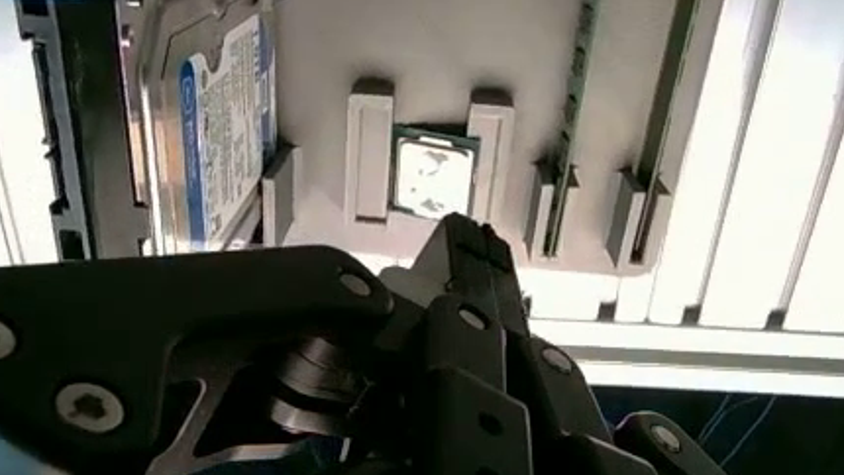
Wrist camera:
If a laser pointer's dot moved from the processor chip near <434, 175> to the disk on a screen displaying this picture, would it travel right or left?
Left
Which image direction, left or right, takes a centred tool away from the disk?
Right
